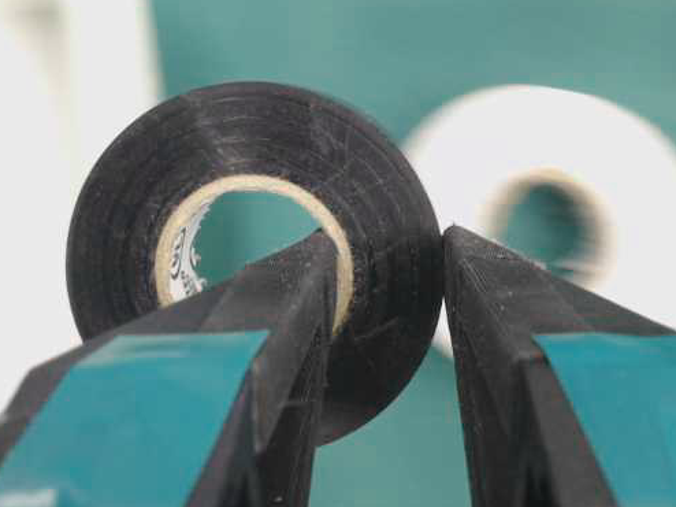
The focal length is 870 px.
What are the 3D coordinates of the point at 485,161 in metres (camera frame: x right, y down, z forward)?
(0.037, -0.023, 0.218)

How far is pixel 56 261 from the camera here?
24.7cm

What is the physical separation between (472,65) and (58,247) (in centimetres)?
12.6

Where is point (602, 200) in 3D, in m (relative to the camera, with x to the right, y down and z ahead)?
(0.067, -0.013, 0.218)

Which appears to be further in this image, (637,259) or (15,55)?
(15,55)

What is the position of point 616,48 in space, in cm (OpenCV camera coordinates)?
(7.6, -5.6, 23.3)

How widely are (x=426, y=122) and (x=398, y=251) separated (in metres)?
0.09

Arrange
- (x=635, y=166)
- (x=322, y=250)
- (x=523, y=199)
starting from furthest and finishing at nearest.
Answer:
(x=523, y=199) > (x=635, y=166) > (x=322, y=250)

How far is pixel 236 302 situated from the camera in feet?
0.35

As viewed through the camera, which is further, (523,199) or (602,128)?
(523,199)

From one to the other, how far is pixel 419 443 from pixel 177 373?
0.17m

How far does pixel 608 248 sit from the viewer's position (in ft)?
0.74

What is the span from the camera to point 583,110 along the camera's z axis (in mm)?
216

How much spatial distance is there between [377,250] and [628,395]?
0.262ft

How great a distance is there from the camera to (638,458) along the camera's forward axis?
70 millimetres

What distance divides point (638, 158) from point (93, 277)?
134mm

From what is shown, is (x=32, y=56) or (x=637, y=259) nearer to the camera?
(x=637, y=259)

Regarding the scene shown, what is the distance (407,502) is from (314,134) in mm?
132

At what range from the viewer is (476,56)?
0.23 meters

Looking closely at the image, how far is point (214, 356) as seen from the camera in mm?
86

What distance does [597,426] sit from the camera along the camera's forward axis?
7.4cm

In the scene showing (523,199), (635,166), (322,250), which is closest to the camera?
(322,250)

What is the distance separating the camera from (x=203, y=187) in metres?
0.15
